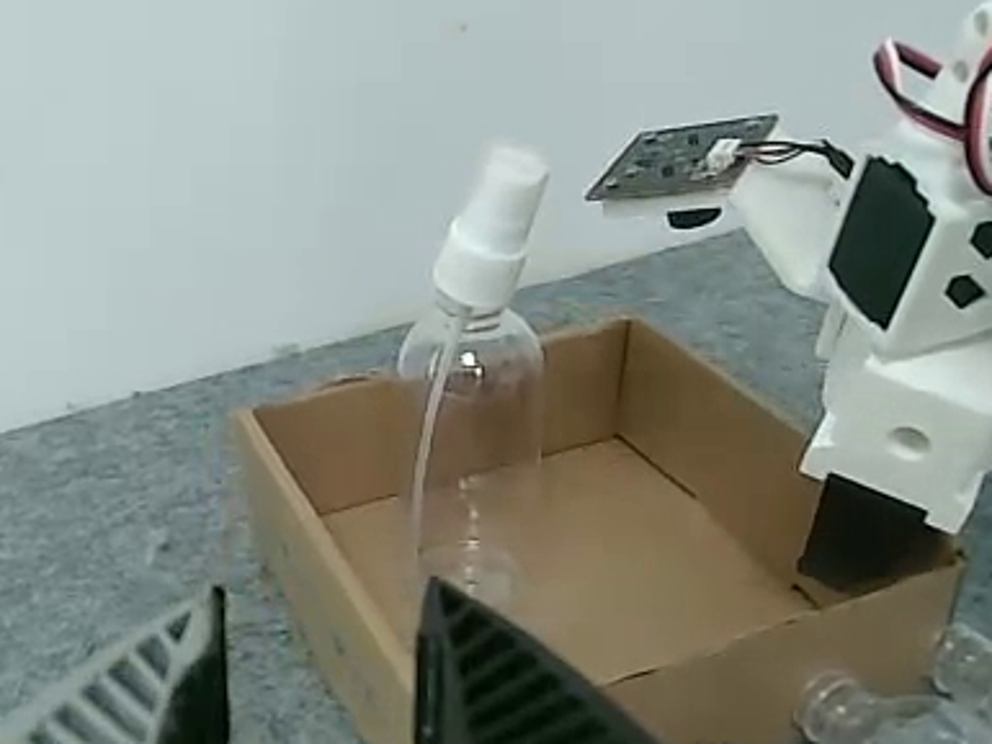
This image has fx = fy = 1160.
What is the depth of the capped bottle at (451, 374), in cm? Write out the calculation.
Actual span ≈ 4.1 cm
Endpoints: (397, 373), (542, 376)
Apparent span = √((542 − 397)² + (376 − 373)²) = 145 px
Depth = focal length × actual span ÷ apparent span = 1160 × 4.1 ÷ 145 = 32.8 cm
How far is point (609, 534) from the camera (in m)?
0.399
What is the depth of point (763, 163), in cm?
29.1
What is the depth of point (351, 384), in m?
0.400
